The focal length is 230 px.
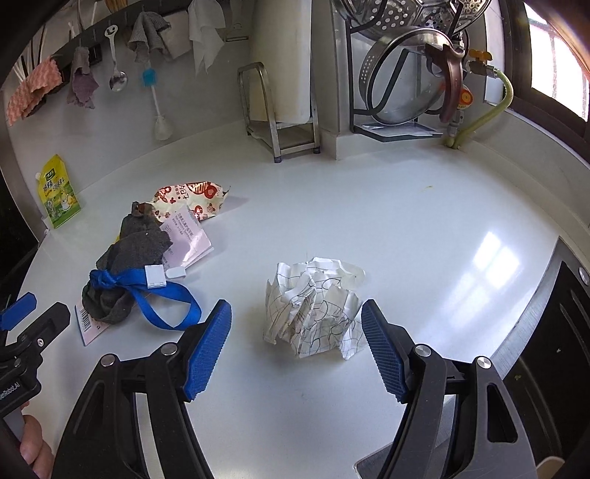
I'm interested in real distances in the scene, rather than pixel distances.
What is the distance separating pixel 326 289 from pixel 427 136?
32.1 centimetres

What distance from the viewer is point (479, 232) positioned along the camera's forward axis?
20.0 cm

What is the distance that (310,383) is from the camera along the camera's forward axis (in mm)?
126

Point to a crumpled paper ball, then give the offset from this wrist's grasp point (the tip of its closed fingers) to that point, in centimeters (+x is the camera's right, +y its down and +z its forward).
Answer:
[313, 310], offset (0.8, -0.5, -1.2)

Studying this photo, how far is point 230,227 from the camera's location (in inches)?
9.43

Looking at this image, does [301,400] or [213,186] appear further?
[213,186]

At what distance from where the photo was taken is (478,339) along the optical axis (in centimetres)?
12.4

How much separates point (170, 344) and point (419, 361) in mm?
93

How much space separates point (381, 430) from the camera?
97 mm

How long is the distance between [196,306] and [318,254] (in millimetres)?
113

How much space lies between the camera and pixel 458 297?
15.2cm

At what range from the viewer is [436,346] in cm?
12.9

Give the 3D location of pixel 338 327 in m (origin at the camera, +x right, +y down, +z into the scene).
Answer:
(0.024, 0.043, 0.120)

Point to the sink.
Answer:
(553, 354)

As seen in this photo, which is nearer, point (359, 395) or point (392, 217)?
point (359, 395)

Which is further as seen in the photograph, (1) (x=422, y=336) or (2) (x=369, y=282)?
(2) (x=369, y=282)

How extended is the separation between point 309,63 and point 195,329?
276 mm

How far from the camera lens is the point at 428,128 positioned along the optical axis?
30.6cm

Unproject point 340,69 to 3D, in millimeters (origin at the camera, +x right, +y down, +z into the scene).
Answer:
(63, -257, 240)
